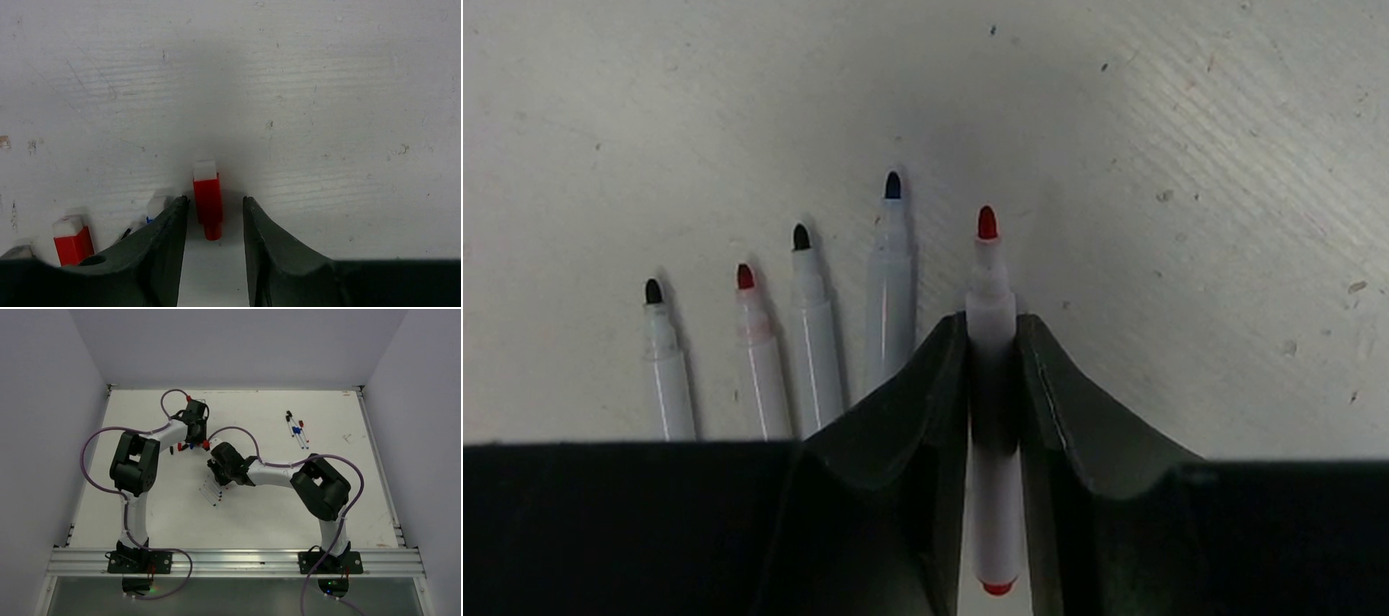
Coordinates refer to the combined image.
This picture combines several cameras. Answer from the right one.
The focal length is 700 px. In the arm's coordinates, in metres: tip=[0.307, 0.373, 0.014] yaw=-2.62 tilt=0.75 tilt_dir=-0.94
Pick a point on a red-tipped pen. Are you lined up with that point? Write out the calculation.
Red-tipped pen: at (986, 270)
Spot straight below the gripper: (989, 302)
Error right in the image ≈ 0.000 m
Error up in the image ≈ 0.007 m
Image right, in the arm's axes = (cos(yaw), sin(yaw)) = (cos(-2.62), sin(-2.62)) = (-0.867, -0.498)
Image up, in the arm's axes = (-sin(yaw), cos(yaw)) = (0.498, -0.867)
Move = error right · image right + error up · image up = 0.000 · (-0.867, -0.498) + 0.007 · (0.498, -0.867) = (0.003, -0.006) m
Goal = tip + move = (0.307, 0.373) + (0.003, -0.006) = (0.310, 0.367) m
Length of the move = √(0.003² + (-0.006)²) = 0.007 m
Lined up (within 0.02 m)? 0.007 < 0.02, so yes
